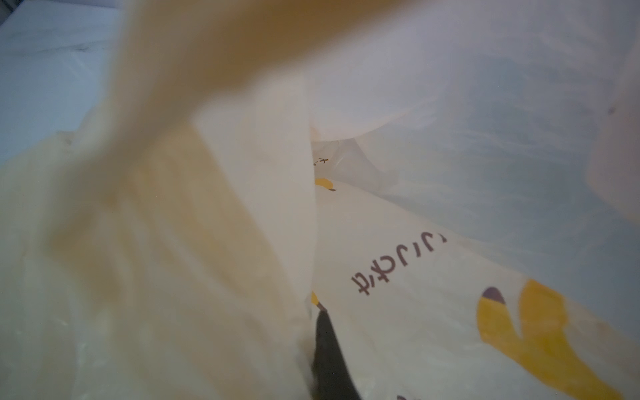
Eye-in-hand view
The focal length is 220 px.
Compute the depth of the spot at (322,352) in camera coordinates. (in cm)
roughly 7.0 cm

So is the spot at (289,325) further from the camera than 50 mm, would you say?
yes

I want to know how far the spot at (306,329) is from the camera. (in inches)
roughly 3.3 in

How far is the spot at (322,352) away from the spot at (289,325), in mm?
roughly 49 mm

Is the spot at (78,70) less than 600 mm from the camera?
yes

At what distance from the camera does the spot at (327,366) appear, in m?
roughly 0.065 m

